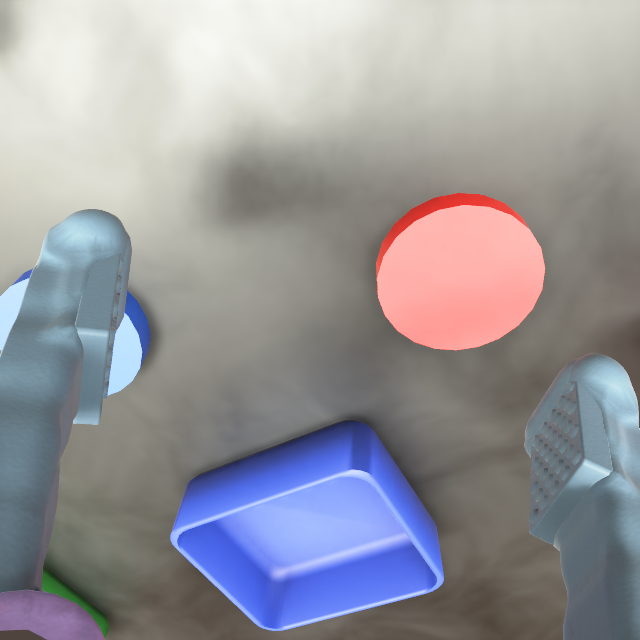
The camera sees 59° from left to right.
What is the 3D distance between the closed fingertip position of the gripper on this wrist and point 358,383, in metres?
0.083

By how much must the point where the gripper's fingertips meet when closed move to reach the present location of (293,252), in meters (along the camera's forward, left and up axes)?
(0.052, 0.014, 0.025)

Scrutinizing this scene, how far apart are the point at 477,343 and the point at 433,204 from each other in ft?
0.167

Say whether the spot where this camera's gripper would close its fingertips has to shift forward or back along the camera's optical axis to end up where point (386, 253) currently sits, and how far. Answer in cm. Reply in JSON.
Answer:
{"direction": "forward", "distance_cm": 3.9}

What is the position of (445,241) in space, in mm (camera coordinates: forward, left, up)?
(172, -38, 24)

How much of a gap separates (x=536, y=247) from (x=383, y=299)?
0.161 feet

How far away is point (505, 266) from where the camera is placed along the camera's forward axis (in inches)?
6.90

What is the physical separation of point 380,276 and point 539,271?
4.9 cm

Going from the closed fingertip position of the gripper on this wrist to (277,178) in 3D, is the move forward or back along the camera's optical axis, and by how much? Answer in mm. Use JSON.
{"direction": "forward", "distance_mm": 38}

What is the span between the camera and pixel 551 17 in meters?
0.147

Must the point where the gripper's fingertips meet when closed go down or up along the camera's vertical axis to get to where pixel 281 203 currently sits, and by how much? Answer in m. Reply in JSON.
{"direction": "up", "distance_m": 0.040}

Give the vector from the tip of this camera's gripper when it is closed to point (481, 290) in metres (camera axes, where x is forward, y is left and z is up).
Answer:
(0.044, -0.046, 0.012)

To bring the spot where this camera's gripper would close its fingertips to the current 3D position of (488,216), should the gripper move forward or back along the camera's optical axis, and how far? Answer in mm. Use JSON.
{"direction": "forward", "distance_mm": 31}

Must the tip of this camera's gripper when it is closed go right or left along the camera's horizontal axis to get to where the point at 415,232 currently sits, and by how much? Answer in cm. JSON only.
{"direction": "right", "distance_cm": 2.3}

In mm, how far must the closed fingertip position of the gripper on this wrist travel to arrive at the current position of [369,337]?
69

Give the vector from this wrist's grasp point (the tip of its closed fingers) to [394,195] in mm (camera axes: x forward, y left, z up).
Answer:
(39, -17, 42)

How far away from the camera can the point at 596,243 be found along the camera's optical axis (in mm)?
180

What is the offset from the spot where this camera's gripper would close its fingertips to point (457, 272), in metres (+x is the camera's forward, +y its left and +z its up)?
(0.041, -0.037, 0.018)

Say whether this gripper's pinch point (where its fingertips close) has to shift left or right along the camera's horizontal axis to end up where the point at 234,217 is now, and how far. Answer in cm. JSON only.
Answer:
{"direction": "left", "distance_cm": 3.3}

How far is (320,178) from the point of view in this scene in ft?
0.568
